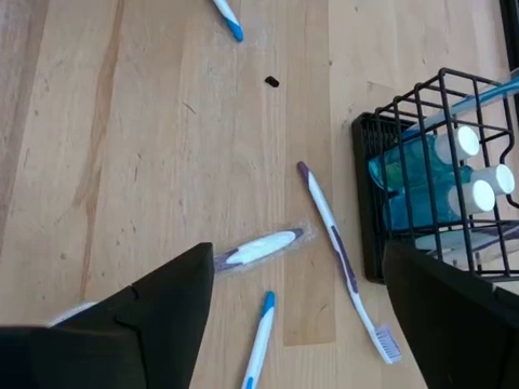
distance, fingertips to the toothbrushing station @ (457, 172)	6.8 inches
